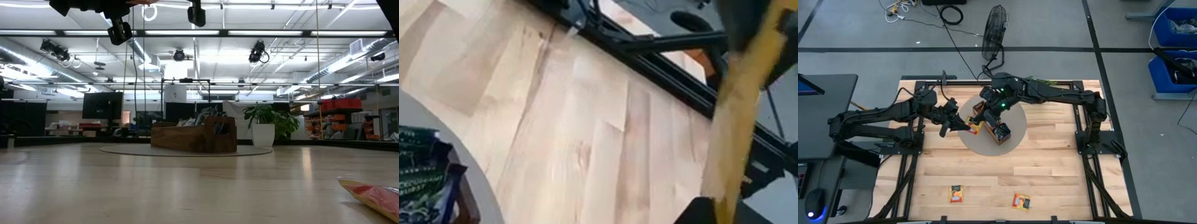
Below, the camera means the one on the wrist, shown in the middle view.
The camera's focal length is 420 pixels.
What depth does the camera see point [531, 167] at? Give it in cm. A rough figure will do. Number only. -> 46
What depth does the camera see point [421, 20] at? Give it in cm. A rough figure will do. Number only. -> 52
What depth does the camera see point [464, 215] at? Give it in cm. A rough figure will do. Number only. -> 32
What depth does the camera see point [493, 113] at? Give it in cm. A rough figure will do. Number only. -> 48
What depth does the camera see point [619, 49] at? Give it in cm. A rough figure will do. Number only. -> 70
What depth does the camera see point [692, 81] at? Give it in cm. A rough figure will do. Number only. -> 78
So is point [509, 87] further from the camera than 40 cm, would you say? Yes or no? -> Yes.
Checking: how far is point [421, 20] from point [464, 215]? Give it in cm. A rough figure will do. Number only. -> 28
